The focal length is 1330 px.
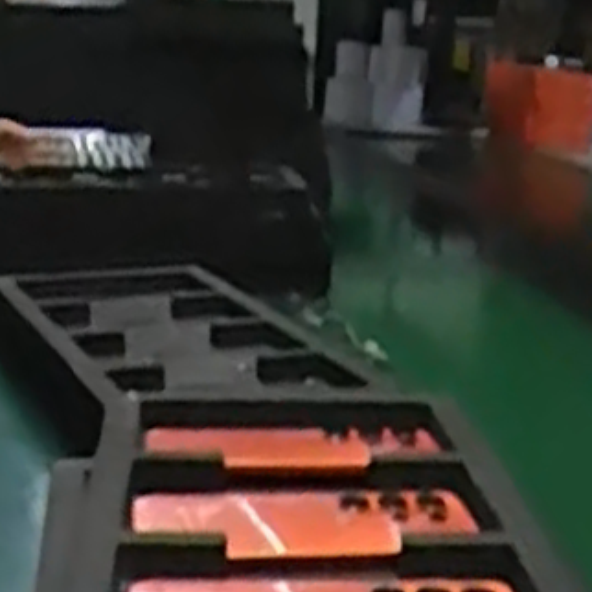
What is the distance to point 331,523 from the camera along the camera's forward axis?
666 mm

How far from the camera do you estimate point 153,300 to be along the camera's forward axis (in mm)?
1292

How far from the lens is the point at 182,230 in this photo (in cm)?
152.5

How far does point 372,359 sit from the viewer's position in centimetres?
130.9

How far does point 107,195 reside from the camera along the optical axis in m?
1.550

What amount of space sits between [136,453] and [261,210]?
2.646ft

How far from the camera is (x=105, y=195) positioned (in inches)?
61.14

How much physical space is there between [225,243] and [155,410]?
2.264ft

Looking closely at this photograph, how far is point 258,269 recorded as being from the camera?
1.547 metres

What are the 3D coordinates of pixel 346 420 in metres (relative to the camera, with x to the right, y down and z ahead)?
(0.030, 0.075, 0.799)

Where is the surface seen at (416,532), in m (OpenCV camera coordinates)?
(0.058, 0.115, 0.642)

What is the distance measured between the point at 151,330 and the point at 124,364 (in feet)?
0.494

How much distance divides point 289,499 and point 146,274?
662 millimetres

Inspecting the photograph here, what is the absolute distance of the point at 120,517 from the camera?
2.058ft

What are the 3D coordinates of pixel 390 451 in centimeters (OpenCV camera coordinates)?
(5.4, 8.9, 76.1)

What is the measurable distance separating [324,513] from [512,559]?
0.113 m

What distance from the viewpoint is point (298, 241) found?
155.3 centimetres

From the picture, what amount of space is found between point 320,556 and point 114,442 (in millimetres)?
156
